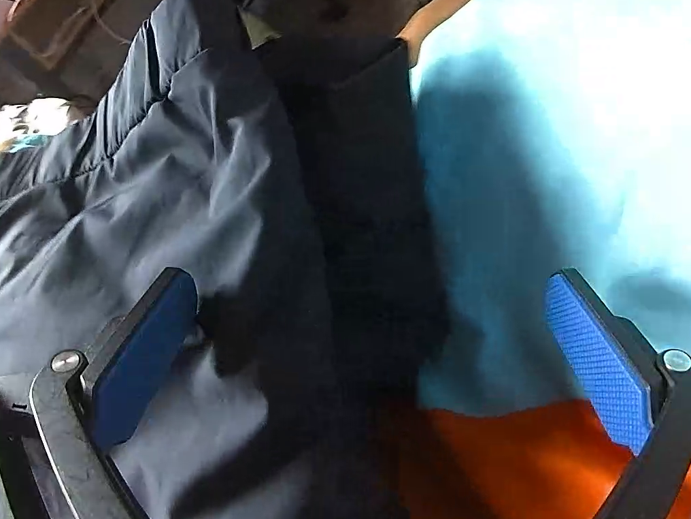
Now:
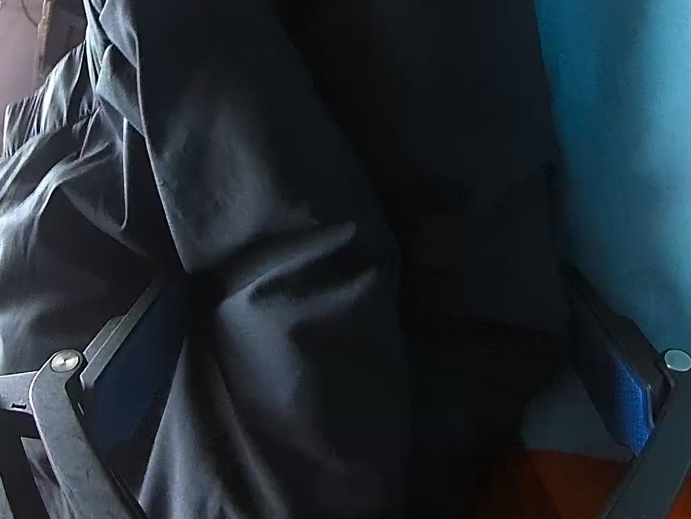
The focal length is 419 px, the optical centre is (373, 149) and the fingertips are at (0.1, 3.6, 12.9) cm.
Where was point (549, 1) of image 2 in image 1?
[426, 121]
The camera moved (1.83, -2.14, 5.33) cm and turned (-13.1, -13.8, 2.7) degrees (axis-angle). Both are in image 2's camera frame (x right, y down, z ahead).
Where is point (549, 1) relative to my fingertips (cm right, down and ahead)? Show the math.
Same point in image 1: (426, 121)
Lens distortion: too large to triangulate
Depth ≈ 11.6 cm
Right of the camera ≈ 5.5 cm
Down from the camera ≈ -4.6 cm
From the fingertips = (right, down, depth) - fingertips = (5.5, -4.6, 11.6) - (0.1, 3.6, 12.9) = (5.4, -8.2, -1.3) cm
Would closing now pinch that exact spot? no
